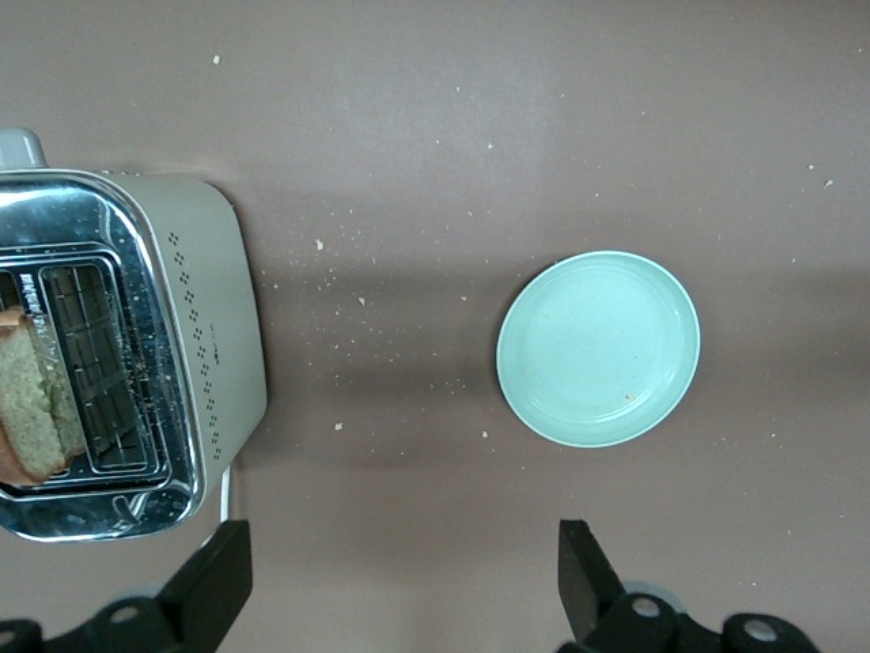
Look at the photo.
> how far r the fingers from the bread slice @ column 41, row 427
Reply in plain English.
Distance from the fingertips to the bread slice @ column 41, row 427: 285 mm.
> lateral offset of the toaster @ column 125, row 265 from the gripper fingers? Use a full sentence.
The left/right gap between the gripper fingers and the toaster @ column 125, row 265 measures 178 mm left.
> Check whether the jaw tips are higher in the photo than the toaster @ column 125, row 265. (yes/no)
No.
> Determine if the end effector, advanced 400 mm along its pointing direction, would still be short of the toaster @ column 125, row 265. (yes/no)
no
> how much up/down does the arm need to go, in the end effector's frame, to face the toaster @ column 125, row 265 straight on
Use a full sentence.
In the tool frame, the toaster @ column 125, row 265's up/down displacement from the approach line is 89 mm up.
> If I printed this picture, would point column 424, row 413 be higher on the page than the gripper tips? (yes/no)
Yes.
